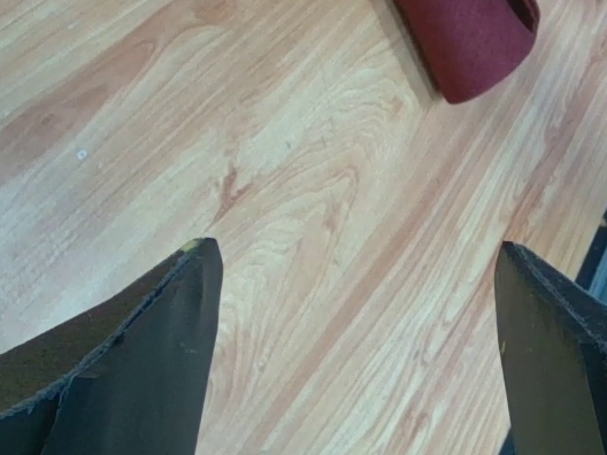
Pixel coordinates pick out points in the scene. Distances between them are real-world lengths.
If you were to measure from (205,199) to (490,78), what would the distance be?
16.4 centimetres

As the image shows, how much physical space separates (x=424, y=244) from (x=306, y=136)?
87 mm

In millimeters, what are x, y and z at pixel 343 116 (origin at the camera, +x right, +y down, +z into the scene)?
(19, -51, 337)

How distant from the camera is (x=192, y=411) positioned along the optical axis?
129 millimetres

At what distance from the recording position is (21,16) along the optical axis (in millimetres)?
246

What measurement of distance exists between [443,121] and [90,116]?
0.632 feet

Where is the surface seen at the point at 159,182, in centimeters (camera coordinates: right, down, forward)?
(-5.1, -1.7, 27.4)

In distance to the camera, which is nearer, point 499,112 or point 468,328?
point 468,328

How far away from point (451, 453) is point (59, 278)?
20.9 cm

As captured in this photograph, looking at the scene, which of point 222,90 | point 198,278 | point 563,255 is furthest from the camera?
point 563,255

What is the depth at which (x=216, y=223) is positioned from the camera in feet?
0.947

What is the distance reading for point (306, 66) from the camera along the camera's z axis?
1.067 feet

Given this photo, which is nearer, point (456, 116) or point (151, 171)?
point (151, 171)

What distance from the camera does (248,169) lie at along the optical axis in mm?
301

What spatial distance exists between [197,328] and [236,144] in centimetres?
17.6

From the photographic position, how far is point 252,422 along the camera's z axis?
11.46 inches

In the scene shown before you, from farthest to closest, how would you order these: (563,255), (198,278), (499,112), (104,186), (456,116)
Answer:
(563,255) > (499,112) > (456,116) > (104,186) > (198,278)

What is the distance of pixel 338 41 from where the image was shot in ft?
1.114

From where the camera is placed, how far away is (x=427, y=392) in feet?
1.167

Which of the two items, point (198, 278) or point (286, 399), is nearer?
point (198, 278)

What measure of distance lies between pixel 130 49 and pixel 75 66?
2.3 centimetres

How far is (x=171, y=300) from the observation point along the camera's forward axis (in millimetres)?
112

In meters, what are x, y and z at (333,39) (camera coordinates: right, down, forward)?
(0.014, -0.086, 0.337)
